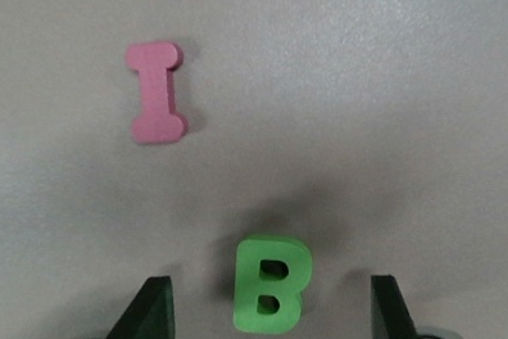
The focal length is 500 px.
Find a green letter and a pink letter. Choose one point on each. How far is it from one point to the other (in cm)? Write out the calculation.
Green letter: pixel (273, 265), depth ≈ 16.7 cm
Pink letter: pixel (154, 59), depth ≈ 15.8 cm
Difference across the image ≈ 7.8 cm
Depth difference = 16.7 − 15.8 = 0.9 cm
Straight-line distance = √(difference across the image² + depth difference²) = √(7.8² + 0.9²) = 7.9 cm
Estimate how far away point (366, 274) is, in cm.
16.7
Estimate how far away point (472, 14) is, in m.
0.163
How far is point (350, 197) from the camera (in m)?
0.166
